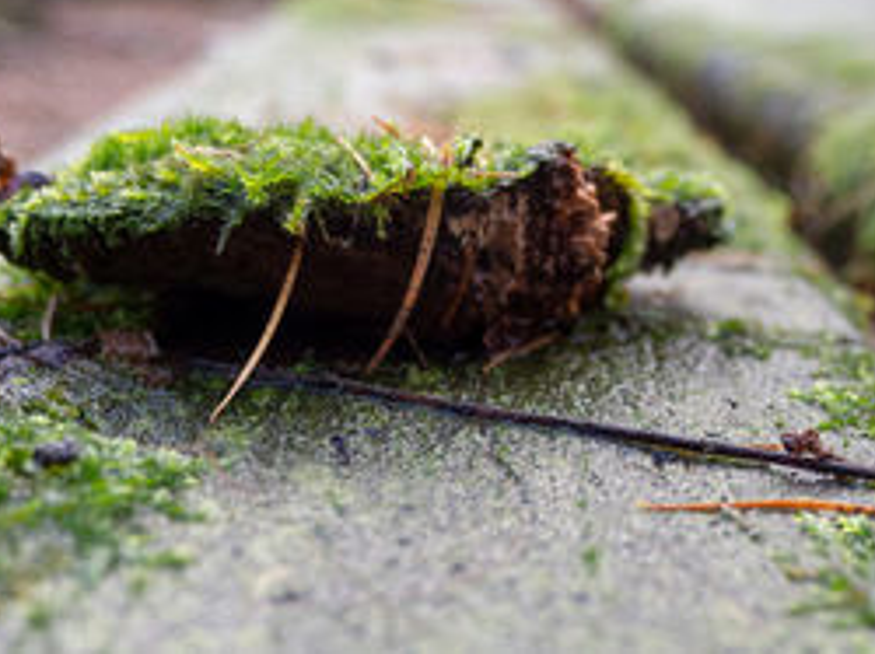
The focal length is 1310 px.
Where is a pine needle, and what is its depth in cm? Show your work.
Position in the image: (267, 327)
Edges: (215, 421), (306, 239)
Size in the image = sqrt((306 - 215)**2 + (421 - 239)**2) = 203 px
True size ~ 2.8 cm
Distance = focal length * true size / size in the image = 1310 * 2.8 / 203 = 18.1 cm
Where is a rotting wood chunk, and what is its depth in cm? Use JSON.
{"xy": [348, 225], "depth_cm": 18.0}
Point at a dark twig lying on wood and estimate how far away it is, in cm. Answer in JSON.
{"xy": [677, 438], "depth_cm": 17.0}
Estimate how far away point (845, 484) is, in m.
0.166
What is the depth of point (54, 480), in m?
0.150
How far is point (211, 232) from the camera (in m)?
0.177
